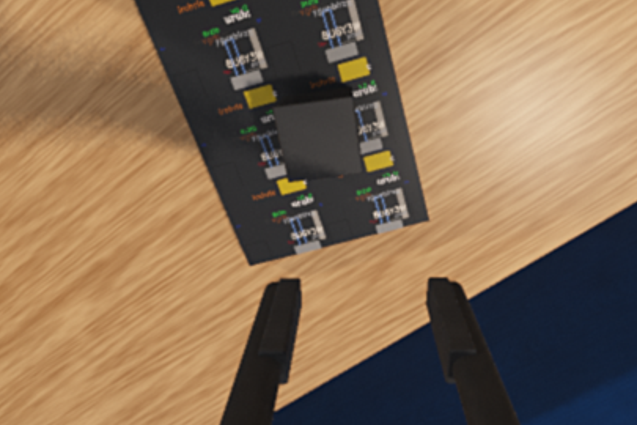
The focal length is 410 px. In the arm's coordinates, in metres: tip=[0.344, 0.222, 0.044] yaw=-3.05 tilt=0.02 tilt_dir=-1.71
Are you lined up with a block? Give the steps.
Block: at (318, 134)
Spot straight below the gripper: (358, 182)
Gap right in the picture ~ -0.021 m
Gap up in the picture ~ 0.038 m
Picture right, in the arm's axes = (cos(yaw), sin(yaw)) = (cos(-3.05), sin(-3.05)) = (-0.996, -0.091)
Picture up, in the arm's axes = (-sin(yaw), cos(yaw)) = (0.091, -0.996)
Move = gap right * picture right + gap up * picture up = -0.021 * (-0.996, -0.091) + 0.038 * (0.091, -0.996) = (0.024, -0.036) m
Goal = tip + move = (0.344, 0.222) + (0.024, -0.036) = (0.368, 0.186) m
Length of the move = sqrt(0.024**2 + (-0.036)**2) = 0.043 m
Lined up (within 0.02 m)? 0.043 >= 0.02, so no
